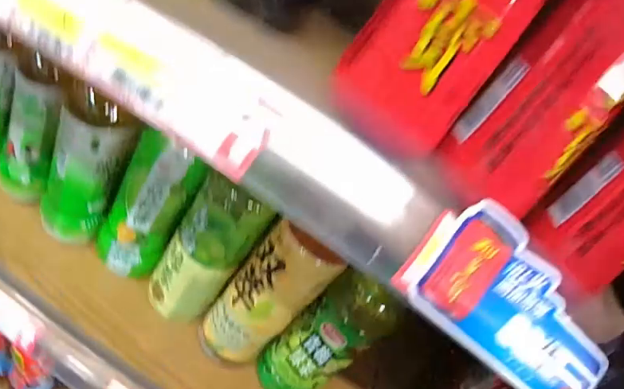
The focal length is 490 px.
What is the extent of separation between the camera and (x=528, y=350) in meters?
0.23

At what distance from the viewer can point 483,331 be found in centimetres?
22.7

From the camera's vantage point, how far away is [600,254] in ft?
0.76

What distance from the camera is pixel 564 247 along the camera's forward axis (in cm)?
24.1

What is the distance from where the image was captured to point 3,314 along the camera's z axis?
0.37m

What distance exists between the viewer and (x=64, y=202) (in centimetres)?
40.4

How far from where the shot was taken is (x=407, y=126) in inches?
8.67

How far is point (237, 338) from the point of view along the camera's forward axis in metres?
0.41
